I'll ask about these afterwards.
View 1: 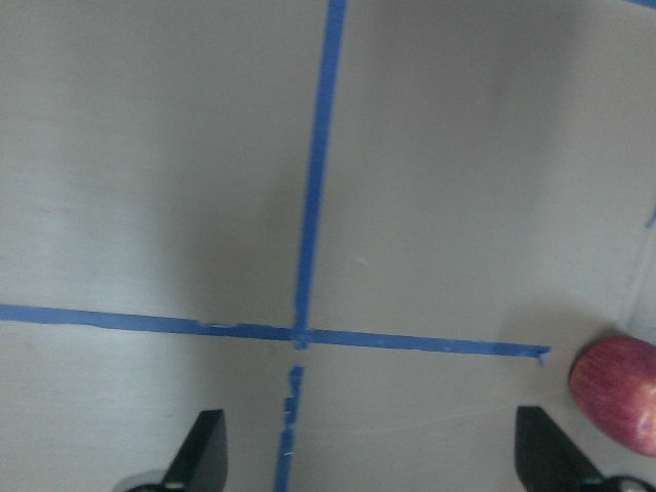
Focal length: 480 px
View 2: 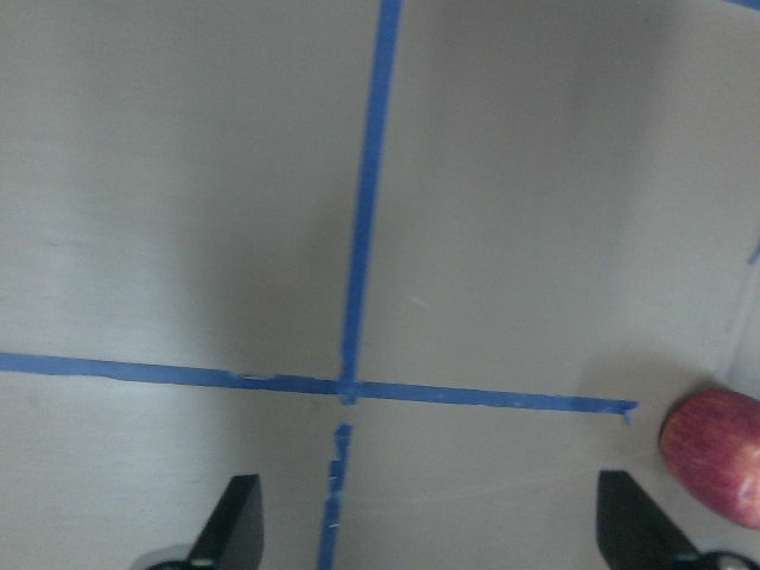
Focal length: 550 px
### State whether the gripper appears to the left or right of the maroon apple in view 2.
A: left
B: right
A

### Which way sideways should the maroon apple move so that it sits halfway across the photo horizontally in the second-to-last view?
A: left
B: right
A

